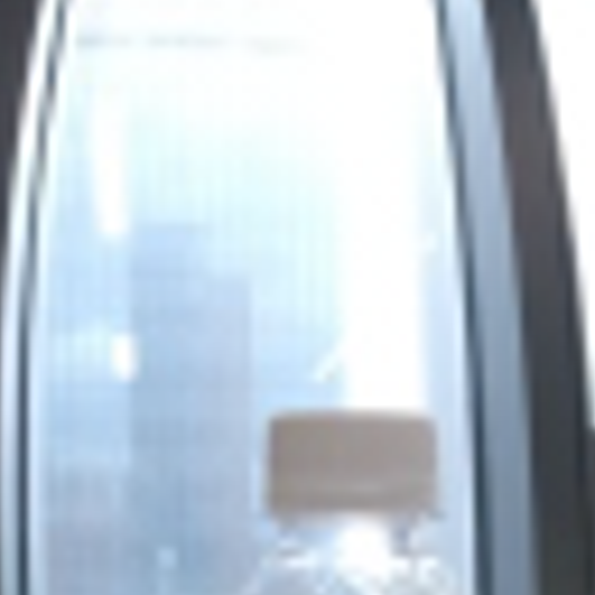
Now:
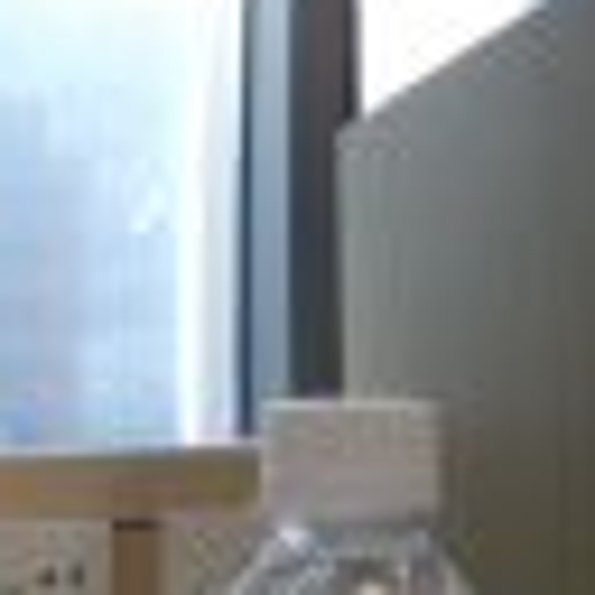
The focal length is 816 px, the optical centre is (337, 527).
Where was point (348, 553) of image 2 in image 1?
moved
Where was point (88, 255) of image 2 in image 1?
hidden
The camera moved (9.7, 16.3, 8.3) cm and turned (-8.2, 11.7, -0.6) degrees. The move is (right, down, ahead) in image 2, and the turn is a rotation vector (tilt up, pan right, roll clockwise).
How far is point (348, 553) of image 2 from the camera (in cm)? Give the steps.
Same point in image 1: it moved, so can't triangulate
Depth by eye: about 13.0 cm
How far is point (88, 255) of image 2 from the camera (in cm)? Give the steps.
Same point in image 1: hidden, so can't triangulate
Depth by eye: about 103.5 cm
